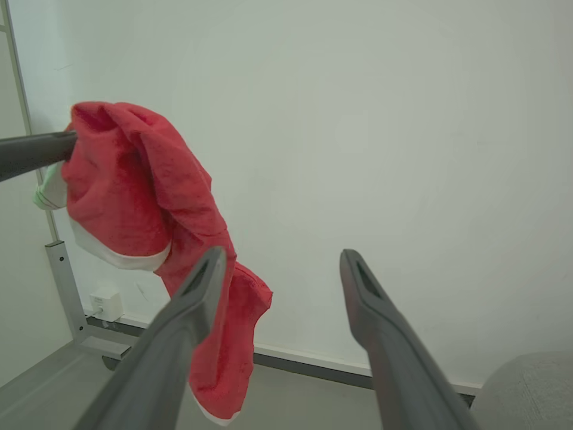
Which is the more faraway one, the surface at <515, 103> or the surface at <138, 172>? surface at <515, 103>
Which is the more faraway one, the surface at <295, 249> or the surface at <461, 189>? surface at <295, 249>
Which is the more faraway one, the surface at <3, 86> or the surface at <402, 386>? surface at <3, 86>
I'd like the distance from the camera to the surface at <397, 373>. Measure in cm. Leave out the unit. 6.3
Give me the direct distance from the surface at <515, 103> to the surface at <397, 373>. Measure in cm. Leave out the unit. 59.6
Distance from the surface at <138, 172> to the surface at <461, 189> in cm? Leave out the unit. 56.1
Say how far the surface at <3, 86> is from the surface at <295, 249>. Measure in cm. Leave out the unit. 72.3
